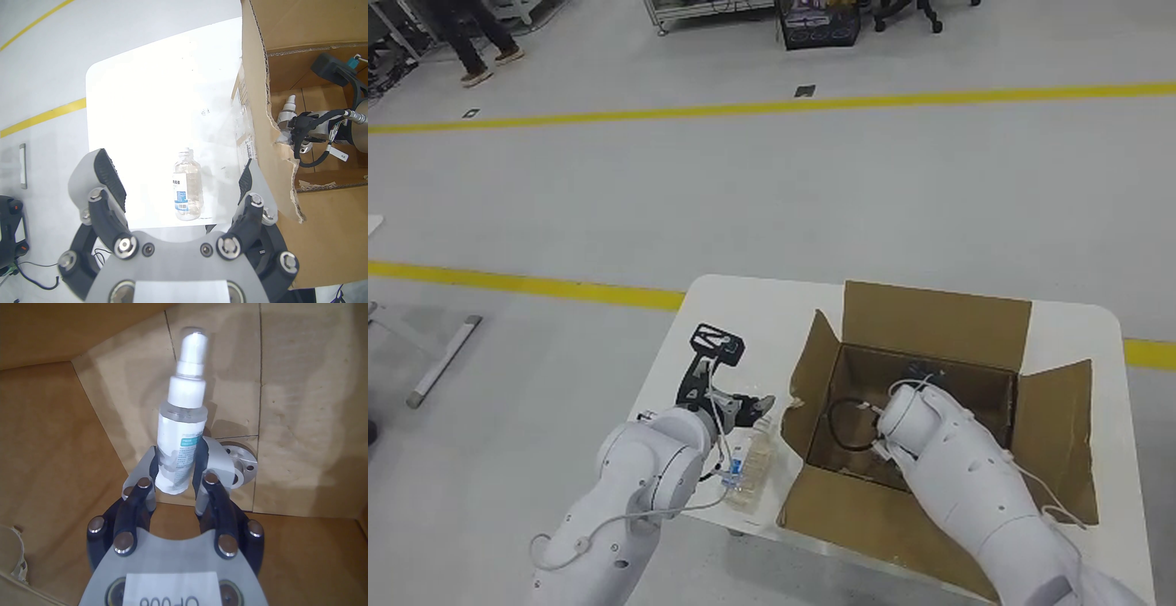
estimated depth of the surface at column 269, row 424 - 110 millimeters.
depth of the metal flange at column 244, row 464 - 128 millimeters.
closer: the surface at column 138, row 333 or the surface at column 78, row 307 - The surface at column 78, row 307.
the spray bottle at column 179, row 437 z distance from camera - 100 millimeters.
farther of the surface at column 239, row 561 and the surface at column 47, row 421 - The surface at column 47, row 421.
depth of the surface at column 149, row 400 - 138 millimeters.
the surface at column 238, row 412 z distance from camera - 114 millimeters.
